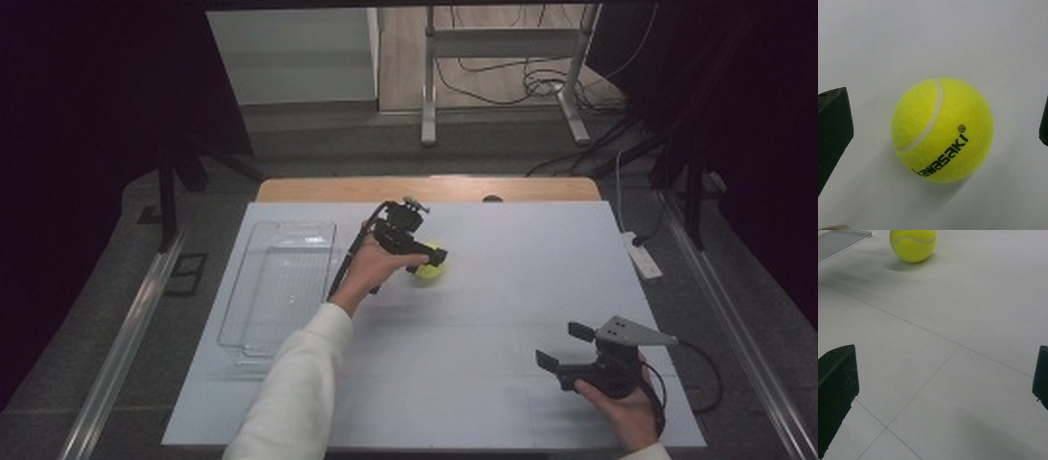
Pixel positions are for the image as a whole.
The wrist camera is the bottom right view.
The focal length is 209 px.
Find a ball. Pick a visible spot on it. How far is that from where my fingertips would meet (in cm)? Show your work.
Where the fingertips would meet: pixel (942, 361), depth ≈ 11.2 cm
Ball: pixel (913, 244), depth ≈ 27.8 cm
Forward = object depth - fingertip depth = 27.8 - 11.2 = 16.6 cm
Right of the fingertips ≈ -2.5 cm
Down from the fingertips ≈ -14.4 cm
Distance = √(forward² + right² + down²) = √(16.6² + (-2.5)² + (-14.4)²) = 22.1 cm
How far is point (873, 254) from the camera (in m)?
0.365
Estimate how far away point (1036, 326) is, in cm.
19.1
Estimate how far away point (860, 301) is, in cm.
26.8
